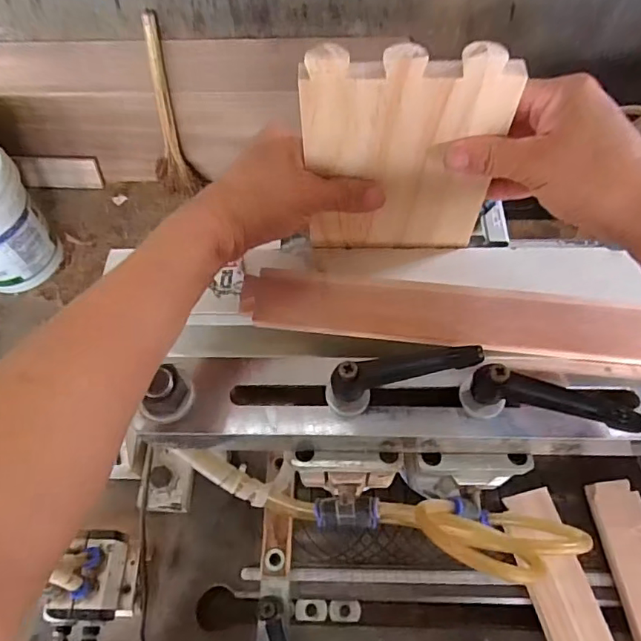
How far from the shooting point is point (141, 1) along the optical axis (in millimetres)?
1354

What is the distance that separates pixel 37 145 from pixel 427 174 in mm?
1790

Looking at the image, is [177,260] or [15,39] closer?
[177,260]

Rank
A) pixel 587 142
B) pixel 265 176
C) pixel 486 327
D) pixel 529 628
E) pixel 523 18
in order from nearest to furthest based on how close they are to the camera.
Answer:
1. pixel 587 142
2. pixel 265 176
3. pixel 486 327
4. pixel 529 628
5. pixel 523 18

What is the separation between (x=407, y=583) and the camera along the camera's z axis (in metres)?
0.451

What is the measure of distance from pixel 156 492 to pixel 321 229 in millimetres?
283

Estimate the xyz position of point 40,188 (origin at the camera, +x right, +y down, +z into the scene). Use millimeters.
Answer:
(-935, -442, 1697)

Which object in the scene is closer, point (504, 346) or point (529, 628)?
point (504, 346)

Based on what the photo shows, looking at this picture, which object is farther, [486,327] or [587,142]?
[486,327]

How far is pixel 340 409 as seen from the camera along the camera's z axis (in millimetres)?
337

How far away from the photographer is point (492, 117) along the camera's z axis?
289 millimetres

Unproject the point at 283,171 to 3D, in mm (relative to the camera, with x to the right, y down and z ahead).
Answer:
(-23, -92, 313)

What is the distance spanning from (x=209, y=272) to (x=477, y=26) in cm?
141.6

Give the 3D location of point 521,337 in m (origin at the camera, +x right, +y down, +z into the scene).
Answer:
(0.137, 0.012, 0.348)

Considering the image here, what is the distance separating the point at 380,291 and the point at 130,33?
1.454 m

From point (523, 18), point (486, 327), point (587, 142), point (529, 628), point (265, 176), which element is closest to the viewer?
point (587, 142)

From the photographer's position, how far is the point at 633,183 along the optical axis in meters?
0.251

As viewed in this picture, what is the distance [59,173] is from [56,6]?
1.673 feet

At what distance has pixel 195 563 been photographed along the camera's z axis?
0.462 meters

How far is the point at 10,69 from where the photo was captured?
151.7 cm

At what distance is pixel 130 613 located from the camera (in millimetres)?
429

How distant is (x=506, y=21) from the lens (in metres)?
1.368

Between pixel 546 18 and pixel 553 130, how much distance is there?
1363 mm
